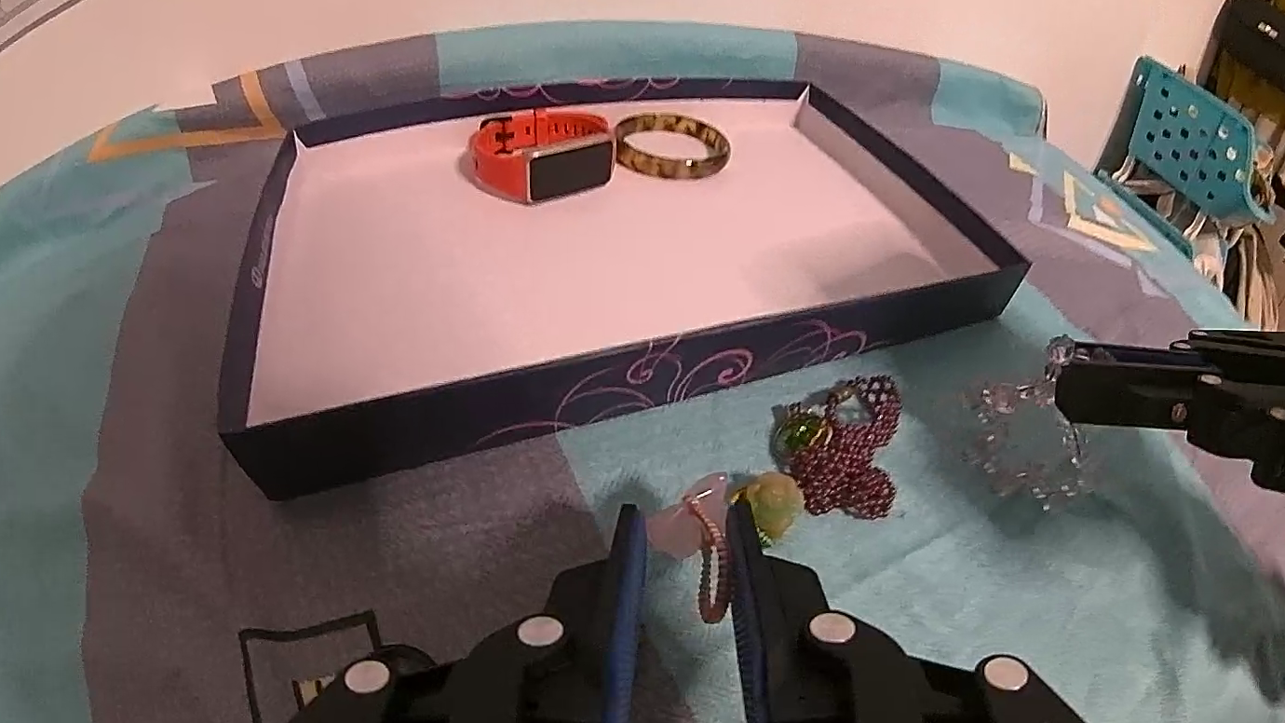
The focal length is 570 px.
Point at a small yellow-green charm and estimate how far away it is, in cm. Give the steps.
Pixel: (775, 505)
Edges: (756, 476), (788, 529)
Apparent span = √((788 - 756)² + (529 - 476)²) = 62 px
True span ≈ 1.7 cm
Distance from the camera = focal length × true span / apparent span = 570 × 1.7 / 62 = 15.6 cm
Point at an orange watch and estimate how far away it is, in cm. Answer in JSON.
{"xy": [543, 159], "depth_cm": 21.9}
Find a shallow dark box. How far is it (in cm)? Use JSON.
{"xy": [583, 397], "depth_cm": 15.4}
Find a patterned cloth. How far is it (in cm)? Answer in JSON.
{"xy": [956, 611], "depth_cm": 14.0}
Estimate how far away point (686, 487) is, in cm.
15.8
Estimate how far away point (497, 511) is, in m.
0.143
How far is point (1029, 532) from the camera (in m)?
0.161
